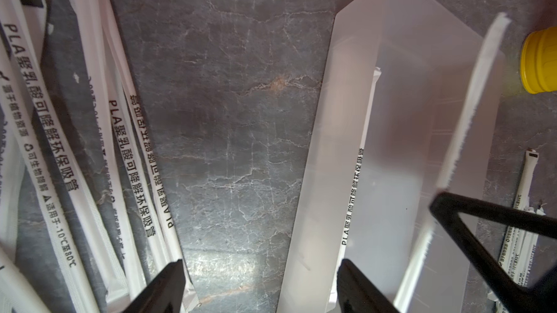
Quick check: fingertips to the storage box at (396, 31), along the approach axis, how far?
0.175 m
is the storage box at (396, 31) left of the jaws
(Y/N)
N
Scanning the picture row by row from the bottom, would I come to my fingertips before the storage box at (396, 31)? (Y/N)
Y
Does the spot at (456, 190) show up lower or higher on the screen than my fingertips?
higher
